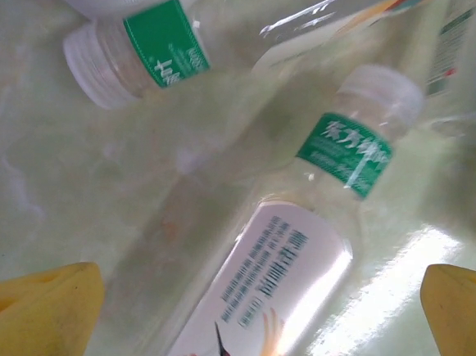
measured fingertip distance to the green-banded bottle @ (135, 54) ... 4.2 inches.
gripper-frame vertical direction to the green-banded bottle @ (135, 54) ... Up.
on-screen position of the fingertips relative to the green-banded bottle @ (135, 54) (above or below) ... Below.
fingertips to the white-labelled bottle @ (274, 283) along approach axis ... 0.8 inches.
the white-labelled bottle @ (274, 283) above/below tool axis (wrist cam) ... Down by 1.4 inches.
